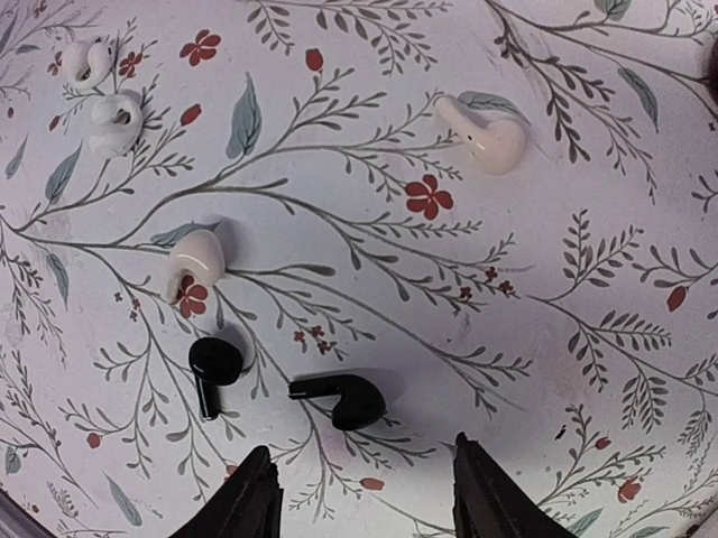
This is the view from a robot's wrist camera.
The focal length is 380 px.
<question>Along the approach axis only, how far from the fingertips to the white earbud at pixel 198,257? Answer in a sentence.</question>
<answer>The fingertips would draw level with the white earbud at pixel 198,257 after a forward move of 1.6 inches.</answer>
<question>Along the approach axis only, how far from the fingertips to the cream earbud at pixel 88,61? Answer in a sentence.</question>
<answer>The fingertips would draw level with the cream earbud at pixel 88,61 after a forward move of 3.2 inches.</answer>
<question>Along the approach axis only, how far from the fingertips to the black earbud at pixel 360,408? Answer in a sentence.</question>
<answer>The fingertips would draw level with the black earbud at pixel 360,408 after a forward move of 0.7 inches.</answer>
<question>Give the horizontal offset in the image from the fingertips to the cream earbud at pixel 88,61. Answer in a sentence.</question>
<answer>The left-right offset of the cream earbud at pixel 88,61 with respect to the end effector is 4.6 inches left.</answer>
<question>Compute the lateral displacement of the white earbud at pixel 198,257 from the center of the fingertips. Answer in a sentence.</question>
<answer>Centering the tool tip on the white earbud at pixel 198,257 calls for a sideways translation of 2.0 inches left.</answer>
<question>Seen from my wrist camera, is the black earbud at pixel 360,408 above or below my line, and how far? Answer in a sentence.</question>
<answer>Relative to where the jaws point in the wrist view, the black earbud at pixel 360,408 is 0.1 inches up.</answer>
